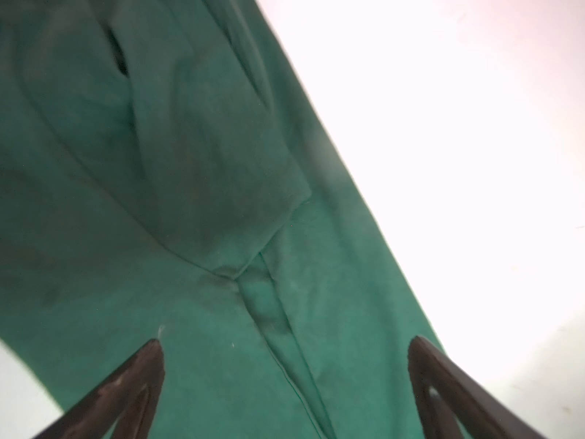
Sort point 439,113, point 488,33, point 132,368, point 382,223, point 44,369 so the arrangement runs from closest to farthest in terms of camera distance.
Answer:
point 132,368, point 44,369, point 382,223, point 439,113, point 488,33

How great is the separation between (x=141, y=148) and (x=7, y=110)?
0.076 meters

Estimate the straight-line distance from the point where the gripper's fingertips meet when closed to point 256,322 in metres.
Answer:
0.096

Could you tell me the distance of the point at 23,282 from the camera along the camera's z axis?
0.145 meters

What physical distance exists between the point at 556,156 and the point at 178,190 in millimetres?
374

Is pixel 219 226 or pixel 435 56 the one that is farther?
pixel 435 56

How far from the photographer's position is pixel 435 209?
231 millimetres

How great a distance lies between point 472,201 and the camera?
0.241 meters

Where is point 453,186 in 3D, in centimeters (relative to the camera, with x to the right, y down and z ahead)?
(15.1, -2.9, 23.7)

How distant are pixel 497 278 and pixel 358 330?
0.149m

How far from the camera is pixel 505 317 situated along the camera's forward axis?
0.239 meters

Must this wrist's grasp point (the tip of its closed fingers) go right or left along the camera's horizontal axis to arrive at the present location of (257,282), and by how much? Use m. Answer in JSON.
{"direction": "left", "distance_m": 0.022}

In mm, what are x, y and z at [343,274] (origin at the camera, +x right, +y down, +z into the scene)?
(40, 41, 198)

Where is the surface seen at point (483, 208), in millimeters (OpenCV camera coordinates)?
(182, -10, 243)

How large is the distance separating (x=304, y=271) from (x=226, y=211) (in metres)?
0.073

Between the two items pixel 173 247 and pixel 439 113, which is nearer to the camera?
pixel 173 247

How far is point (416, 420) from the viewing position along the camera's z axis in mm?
197

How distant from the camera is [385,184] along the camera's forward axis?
222 millimetres

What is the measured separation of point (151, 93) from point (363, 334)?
223 millimetres

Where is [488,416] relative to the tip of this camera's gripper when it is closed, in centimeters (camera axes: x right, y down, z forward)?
(5.3, -0.4, -3.1)

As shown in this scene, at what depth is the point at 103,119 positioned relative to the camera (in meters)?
0.152

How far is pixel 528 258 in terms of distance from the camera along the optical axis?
0.250 m

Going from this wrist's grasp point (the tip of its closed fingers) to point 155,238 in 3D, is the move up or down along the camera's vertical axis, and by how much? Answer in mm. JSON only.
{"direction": "up", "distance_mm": 37}

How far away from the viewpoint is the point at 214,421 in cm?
17.0

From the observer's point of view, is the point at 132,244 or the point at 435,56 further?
the point at 435,56

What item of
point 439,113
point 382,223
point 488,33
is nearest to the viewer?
point 382,223

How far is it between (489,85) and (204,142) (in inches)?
11.35
